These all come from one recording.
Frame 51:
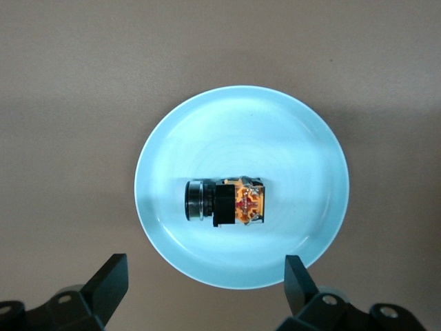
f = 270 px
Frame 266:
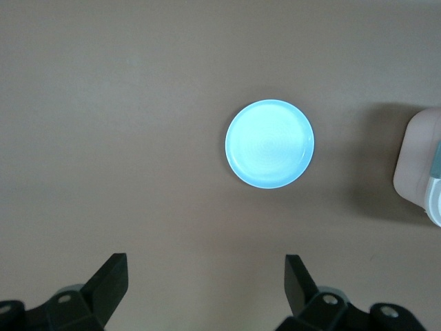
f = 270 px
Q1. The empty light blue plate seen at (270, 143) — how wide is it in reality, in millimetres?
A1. 188

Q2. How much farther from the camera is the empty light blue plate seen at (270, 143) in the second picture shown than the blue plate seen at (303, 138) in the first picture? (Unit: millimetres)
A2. 338

